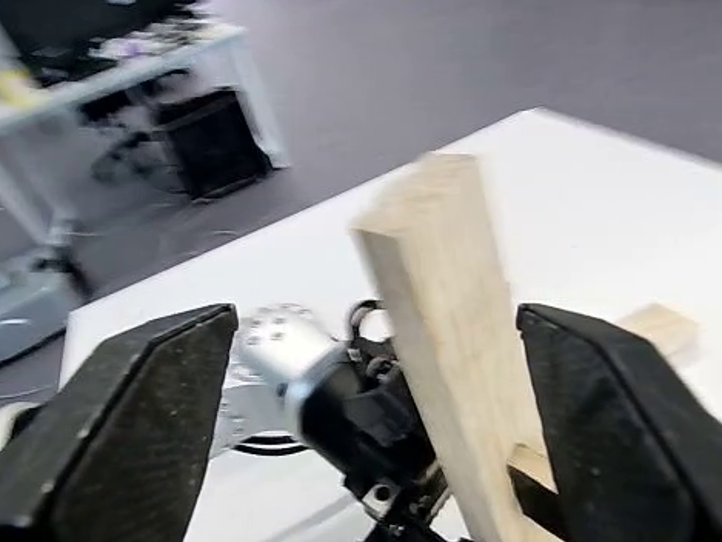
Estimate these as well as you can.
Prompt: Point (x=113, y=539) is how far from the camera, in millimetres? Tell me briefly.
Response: Point (x=113, y=539) is at a depth of 61 millimetres.

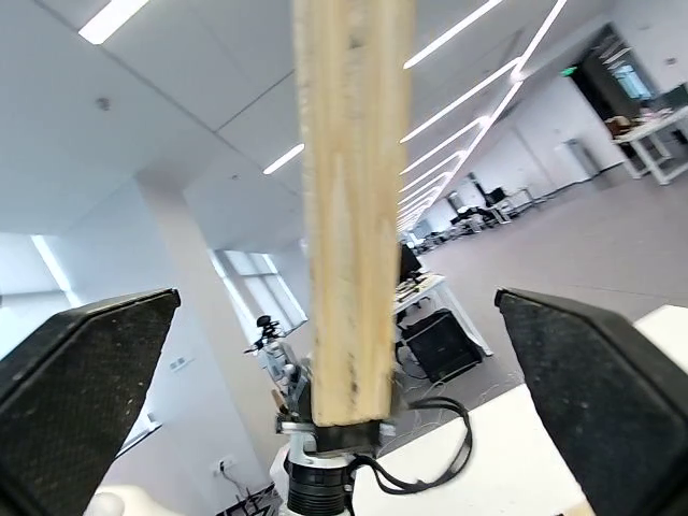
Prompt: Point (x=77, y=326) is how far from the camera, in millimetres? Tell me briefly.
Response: Point (x=77, y=326) is at a depth of 63 millimetres.

